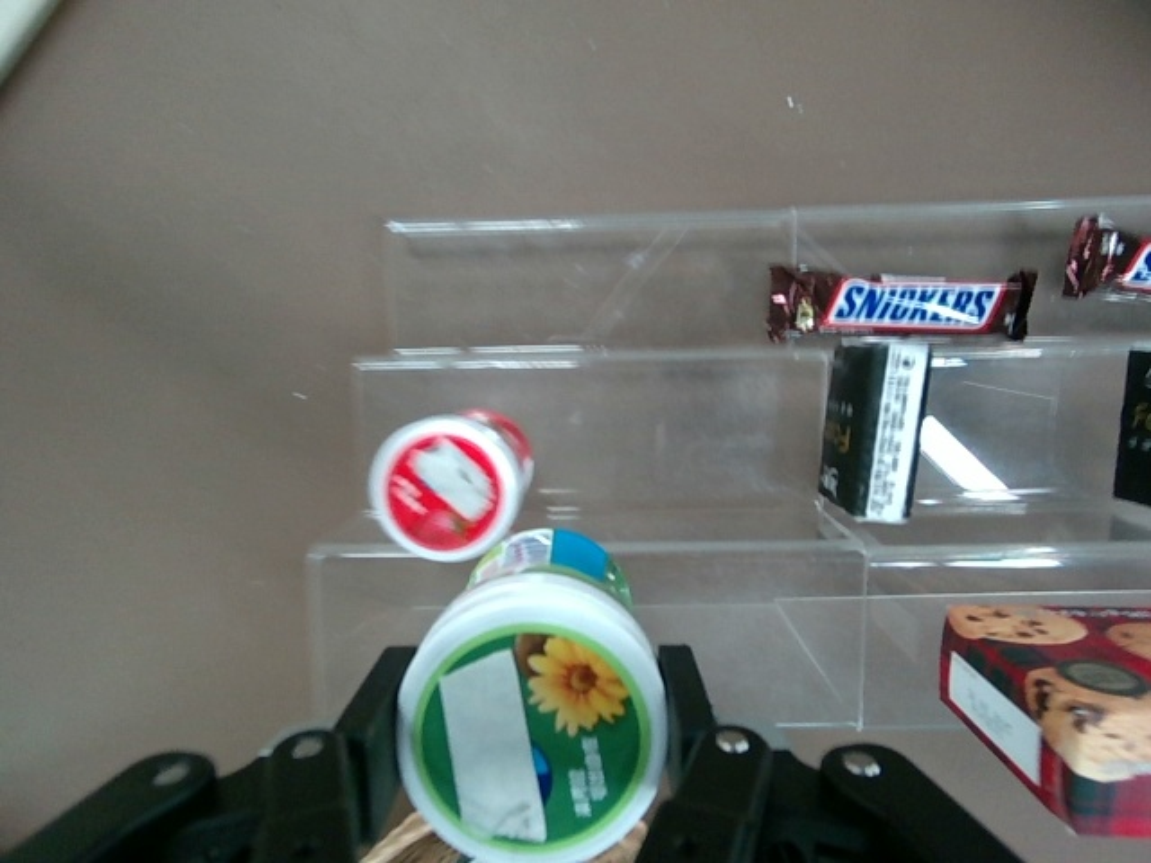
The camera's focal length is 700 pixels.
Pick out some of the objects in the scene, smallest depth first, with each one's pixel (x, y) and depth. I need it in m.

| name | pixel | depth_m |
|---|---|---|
| red cookie box | [1061, 696] | 0.211 |
| white red container | [443, 488] | 0.261 |
| black box | [876, 401] | 0.284 |
| snickers bar | [1101, 256] | 0.367 |
| clear acrylic display shelf | [648, 392] | 0.368 |
| snickers bar | [801, 301] | 0.381 |

